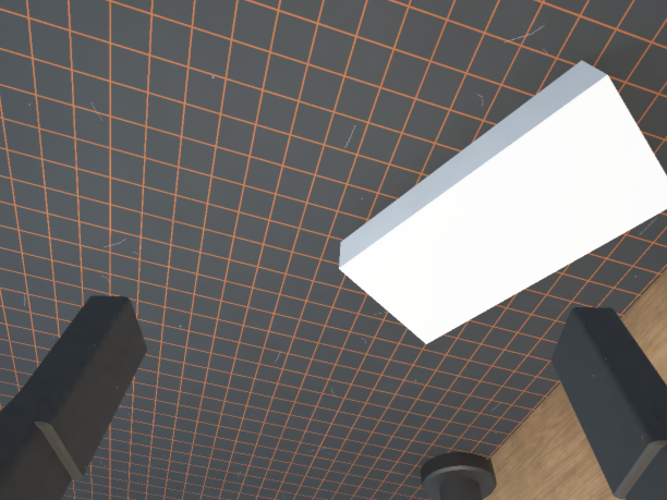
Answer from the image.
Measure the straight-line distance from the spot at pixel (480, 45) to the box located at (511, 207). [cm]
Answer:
10.6 cm
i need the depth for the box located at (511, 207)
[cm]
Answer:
29.8 cm
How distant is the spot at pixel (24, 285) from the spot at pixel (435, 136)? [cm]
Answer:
38.5 cm
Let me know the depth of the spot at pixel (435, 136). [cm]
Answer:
31.0 cm
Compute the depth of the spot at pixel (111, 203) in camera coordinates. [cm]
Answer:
35.4 cm
